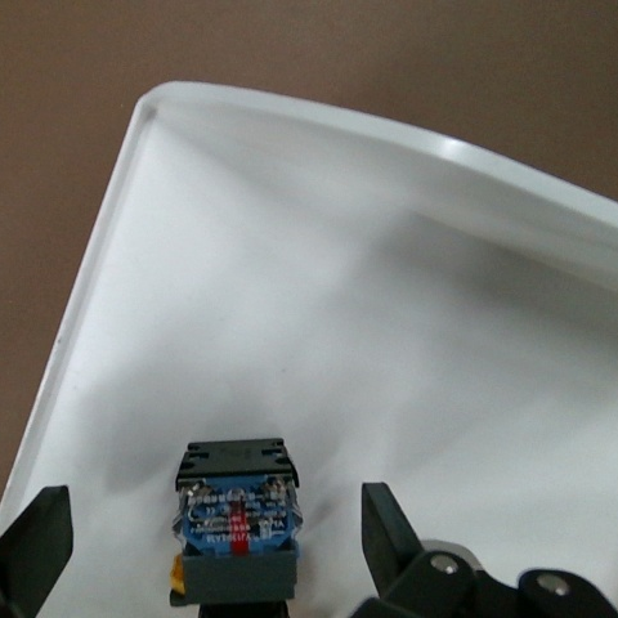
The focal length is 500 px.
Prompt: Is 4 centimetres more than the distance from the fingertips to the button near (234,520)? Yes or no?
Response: Yes.

